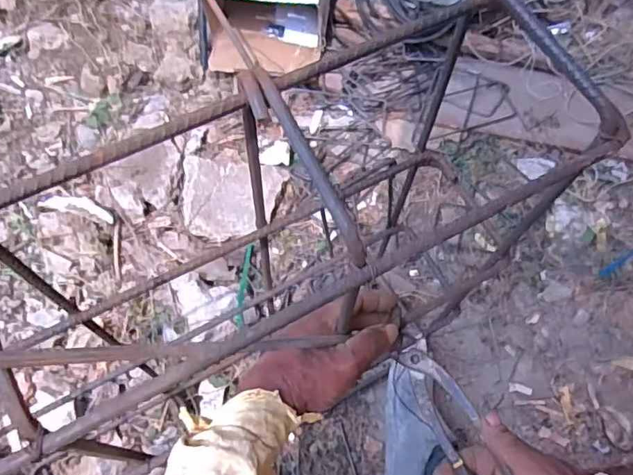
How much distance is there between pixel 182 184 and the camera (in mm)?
989

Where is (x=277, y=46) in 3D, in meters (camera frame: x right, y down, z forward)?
(-0.073, -0.373, 1.117)

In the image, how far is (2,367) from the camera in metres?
0.26

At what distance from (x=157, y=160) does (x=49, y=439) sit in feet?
2.60

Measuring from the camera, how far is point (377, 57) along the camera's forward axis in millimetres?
1131

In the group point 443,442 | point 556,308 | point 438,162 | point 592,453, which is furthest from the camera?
point 556,308

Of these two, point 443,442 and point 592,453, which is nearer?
point 443,442

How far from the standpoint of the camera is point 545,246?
90.7 centimetres

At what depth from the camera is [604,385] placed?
0.79m

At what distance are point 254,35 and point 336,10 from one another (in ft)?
0.60

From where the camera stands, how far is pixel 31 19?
1.18m

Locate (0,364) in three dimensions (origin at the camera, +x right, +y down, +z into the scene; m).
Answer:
(-0.146, 0.060, 0.257)

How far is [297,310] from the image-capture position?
0.29 metres

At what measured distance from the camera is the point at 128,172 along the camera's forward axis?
1.00 meters

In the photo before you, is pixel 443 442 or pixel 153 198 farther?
pixel 153 198

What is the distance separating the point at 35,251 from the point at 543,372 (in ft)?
2.78

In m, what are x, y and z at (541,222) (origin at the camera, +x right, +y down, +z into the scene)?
(0.398, -0.025, 0.935)

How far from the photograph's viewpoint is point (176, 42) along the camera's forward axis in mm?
1189

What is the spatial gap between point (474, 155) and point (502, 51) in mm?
244

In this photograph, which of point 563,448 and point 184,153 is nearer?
point 563,448

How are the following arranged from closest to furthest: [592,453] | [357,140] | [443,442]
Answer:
[443,442] → [592,453] → [357,140]

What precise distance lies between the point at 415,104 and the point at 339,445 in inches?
26.35

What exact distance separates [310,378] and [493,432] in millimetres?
149
